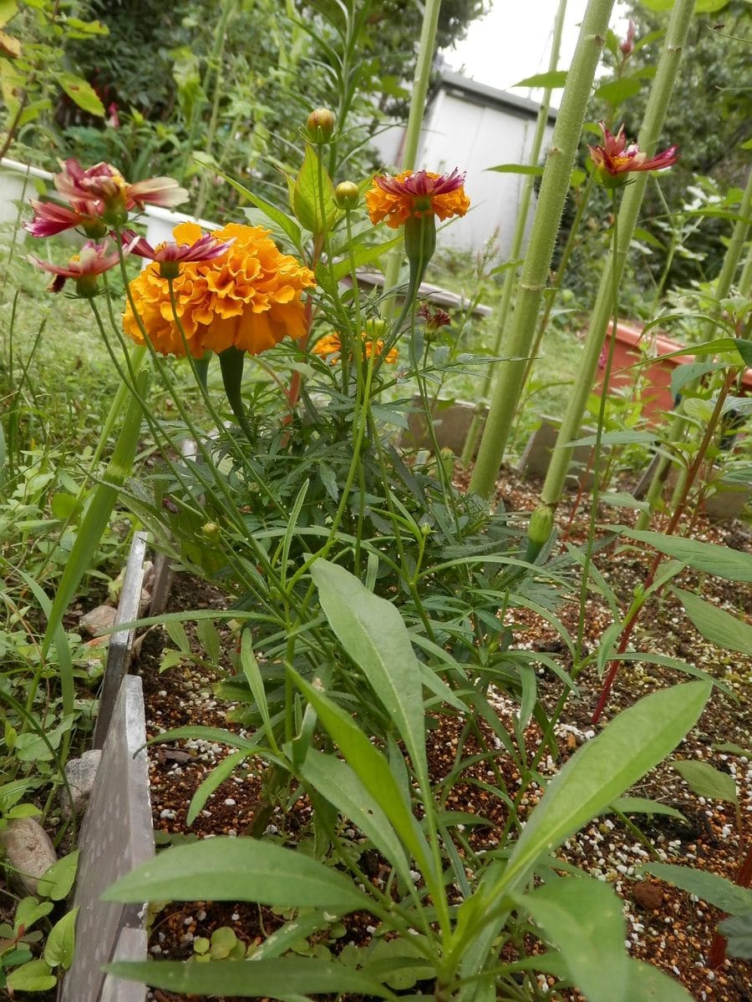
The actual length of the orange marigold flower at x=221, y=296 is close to 3.2 in.
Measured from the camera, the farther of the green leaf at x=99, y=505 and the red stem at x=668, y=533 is the red stem.
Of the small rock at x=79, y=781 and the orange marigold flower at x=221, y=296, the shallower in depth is the orange marigold flower.
